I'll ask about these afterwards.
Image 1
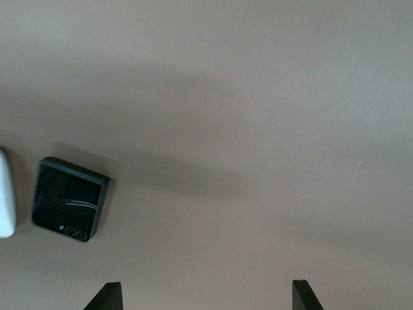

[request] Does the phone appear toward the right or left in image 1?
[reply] left
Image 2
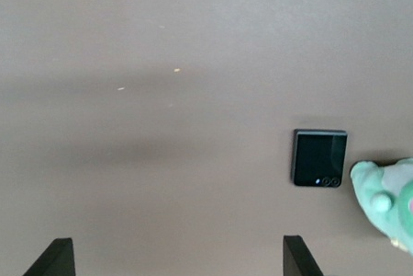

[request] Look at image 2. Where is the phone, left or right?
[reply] right
